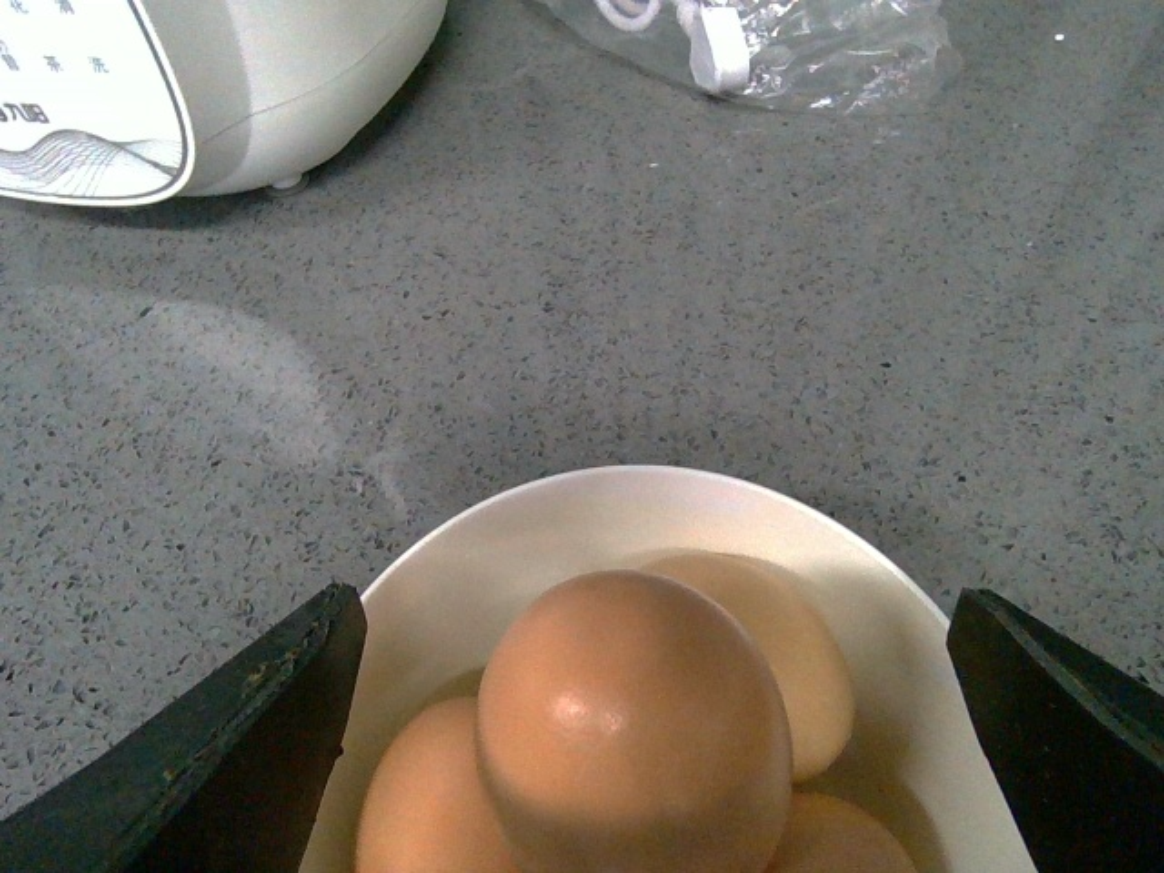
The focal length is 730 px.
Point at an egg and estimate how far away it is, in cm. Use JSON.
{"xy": [637, 755], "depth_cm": 7.9}
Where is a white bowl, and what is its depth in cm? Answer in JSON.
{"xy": [446, 601], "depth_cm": 14.0}
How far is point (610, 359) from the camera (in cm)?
22.8
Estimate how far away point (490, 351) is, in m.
0.23
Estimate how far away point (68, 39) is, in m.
0.21
